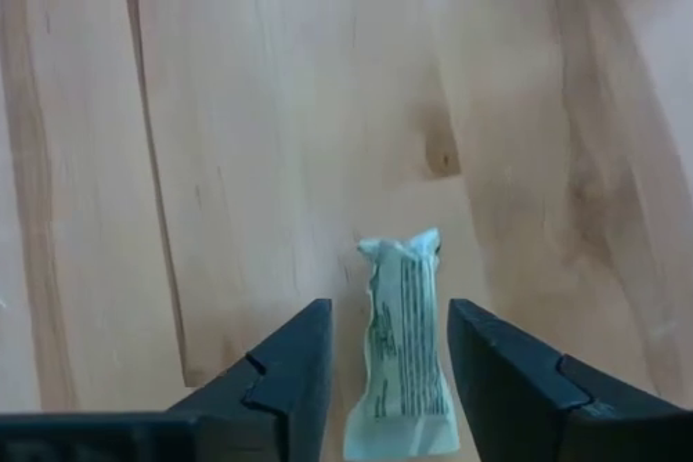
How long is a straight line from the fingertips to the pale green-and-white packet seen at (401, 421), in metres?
0.023
